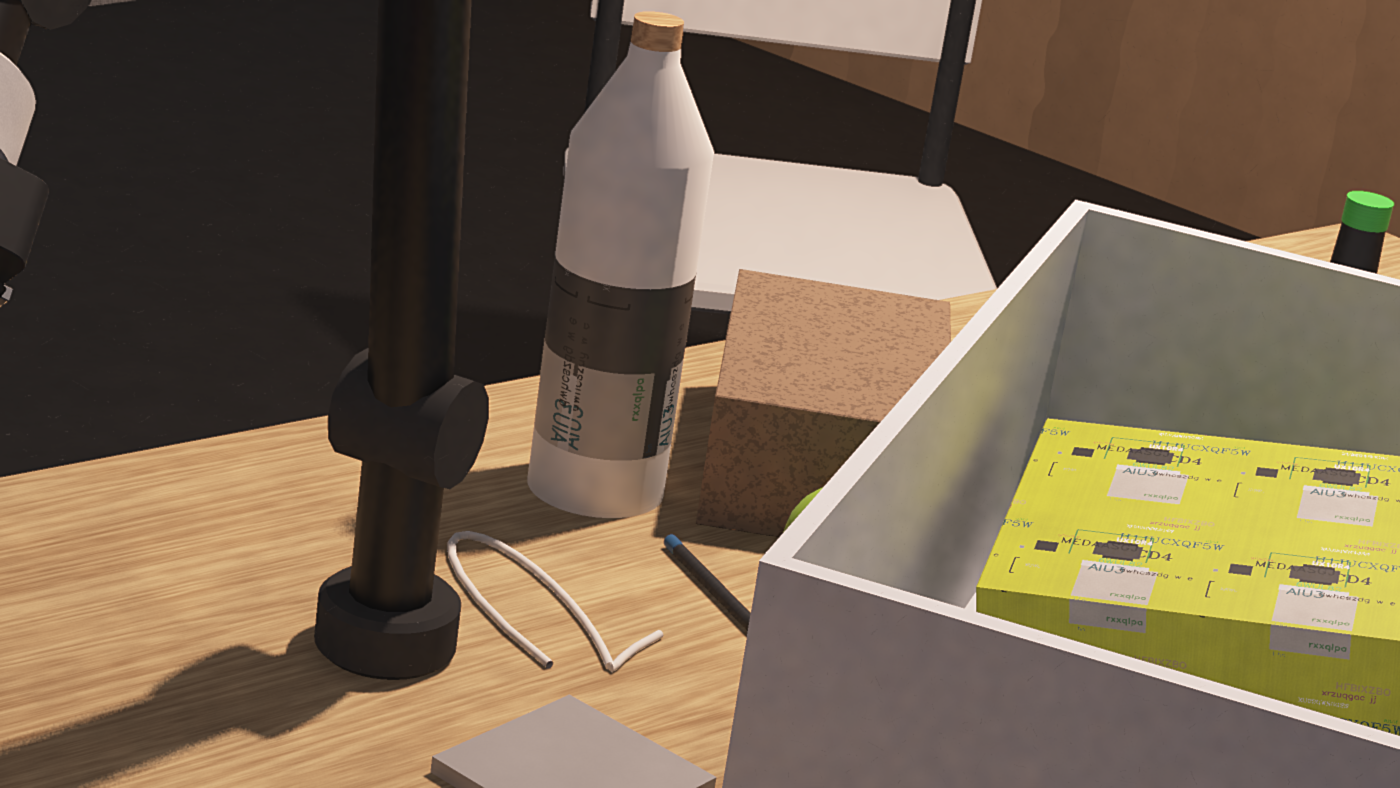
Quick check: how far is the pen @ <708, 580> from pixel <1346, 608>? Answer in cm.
40 cm

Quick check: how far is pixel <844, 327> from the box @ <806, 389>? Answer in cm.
12 cm

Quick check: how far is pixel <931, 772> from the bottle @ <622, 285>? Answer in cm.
53 cm

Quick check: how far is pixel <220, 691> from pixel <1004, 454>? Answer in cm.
49 cm

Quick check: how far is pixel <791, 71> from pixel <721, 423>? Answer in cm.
341 cm

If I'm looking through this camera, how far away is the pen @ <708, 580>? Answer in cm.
160 cm

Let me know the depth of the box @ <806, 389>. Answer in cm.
168 cm

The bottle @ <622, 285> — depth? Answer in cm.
162 cm

